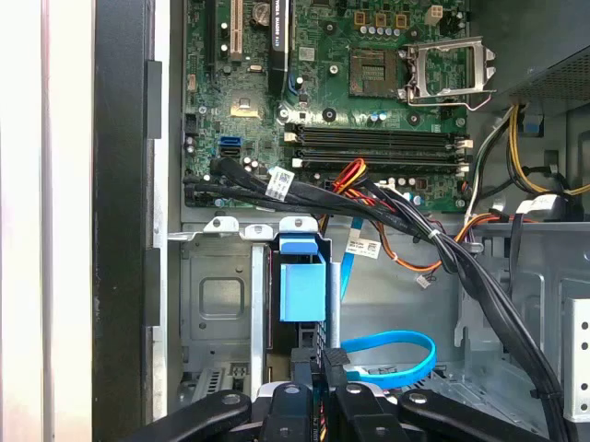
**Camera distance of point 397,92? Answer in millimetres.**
314 mm

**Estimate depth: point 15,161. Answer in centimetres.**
29.8 cm

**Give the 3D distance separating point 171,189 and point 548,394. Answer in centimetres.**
25.6 cm

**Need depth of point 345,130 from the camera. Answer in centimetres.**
30.2 cm

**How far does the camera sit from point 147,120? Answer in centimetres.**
14.5 cm

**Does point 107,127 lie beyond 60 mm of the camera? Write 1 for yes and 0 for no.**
1

